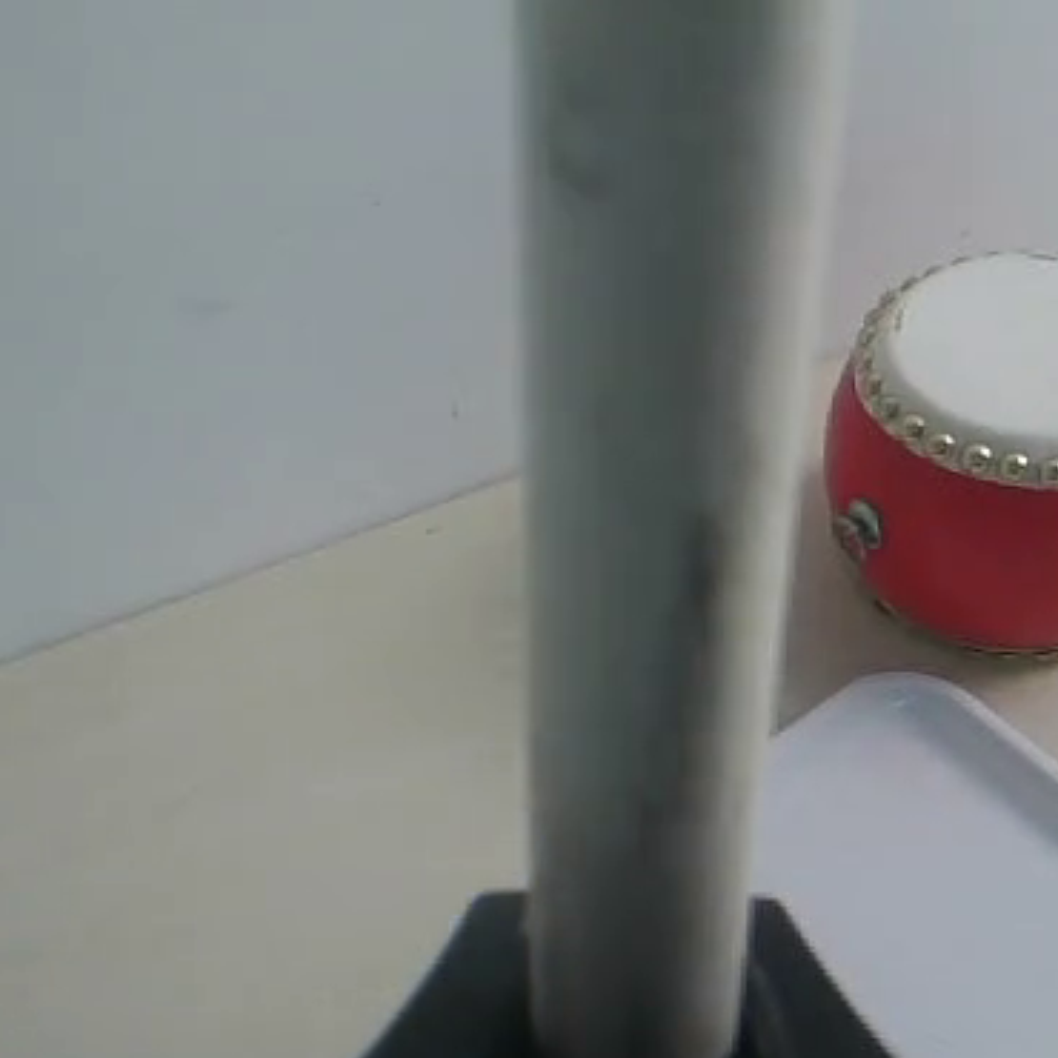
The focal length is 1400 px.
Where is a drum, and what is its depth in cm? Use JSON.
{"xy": [1022, 444], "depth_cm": 48.9}
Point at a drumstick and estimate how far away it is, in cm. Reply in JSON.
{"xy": [679, 115], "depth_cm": 5.9}
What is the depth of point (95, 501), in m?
0.571
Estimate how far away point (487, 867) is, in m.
0.514
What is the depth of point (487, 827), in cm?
52.5
